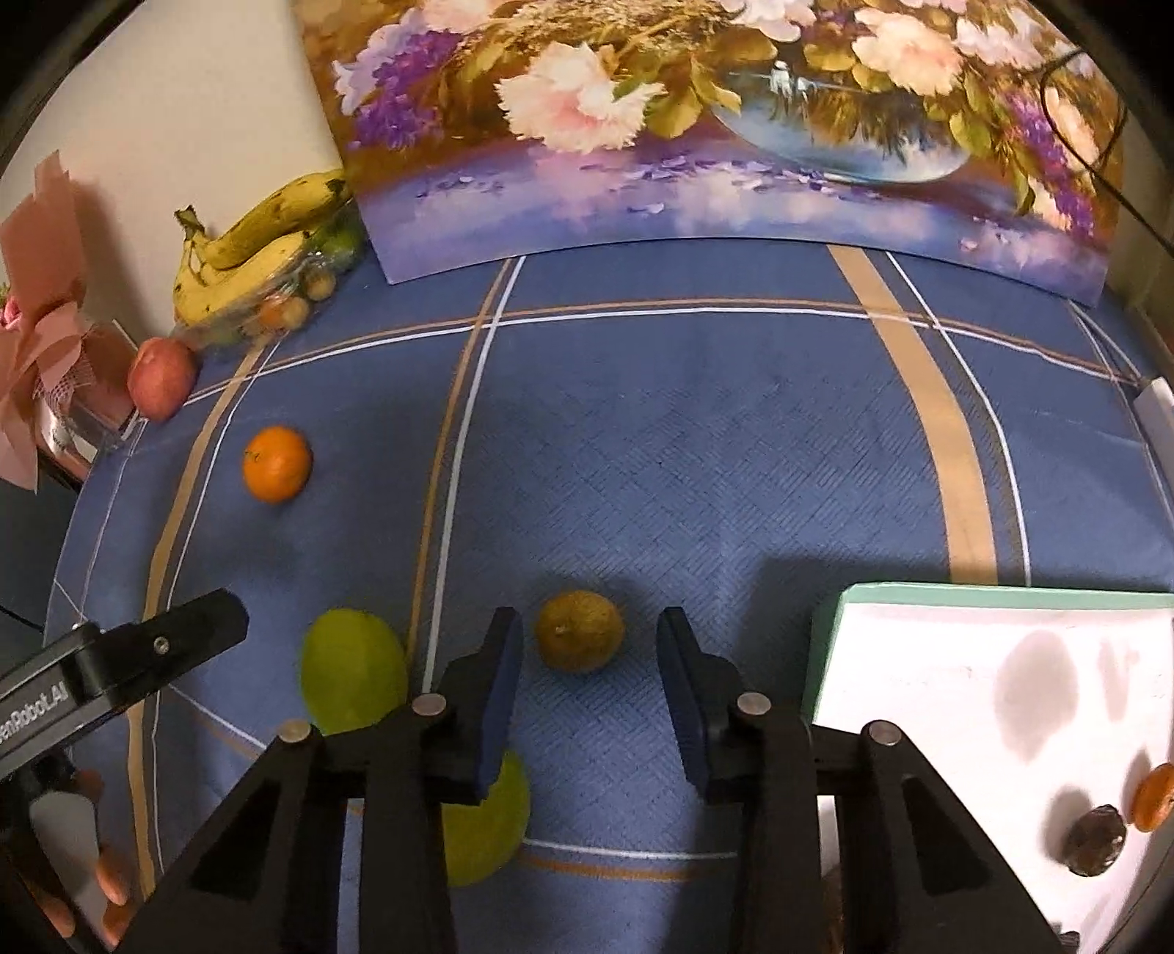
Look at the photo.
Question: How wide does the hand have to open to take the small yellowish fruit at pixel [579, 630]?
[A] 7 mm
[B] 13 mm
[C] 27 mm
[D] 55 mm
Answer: C

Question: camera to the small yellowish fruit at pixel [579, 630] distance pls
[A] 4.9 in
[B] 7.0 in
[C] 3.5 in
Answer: A

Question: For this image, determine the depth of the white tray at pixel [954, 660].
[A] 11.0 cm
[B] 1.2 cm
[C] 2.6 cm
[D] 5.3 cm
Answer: A

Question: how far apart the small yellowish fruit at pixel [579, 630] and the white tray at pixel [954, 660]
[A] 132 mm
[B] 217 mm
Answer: A

